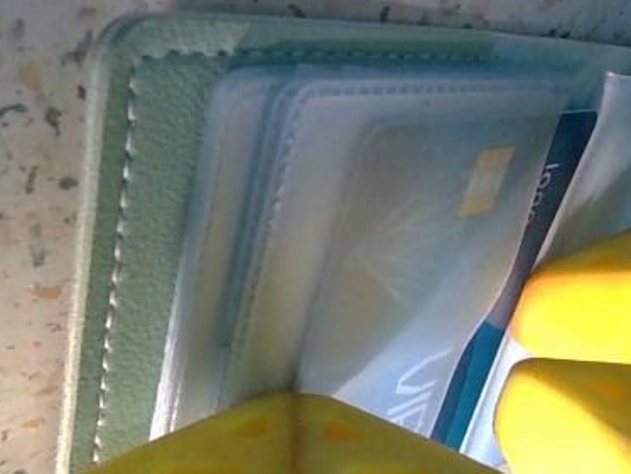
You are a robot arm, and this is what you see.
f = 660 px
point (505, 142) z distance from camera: 0.097 meters
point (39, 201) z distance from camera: 0.067 meters
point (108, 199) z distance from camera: 0.070 meters
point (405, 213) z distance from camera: 0.090 meters
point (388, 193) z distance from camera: 0.086 meters
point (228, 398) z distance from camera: 0.088 meters
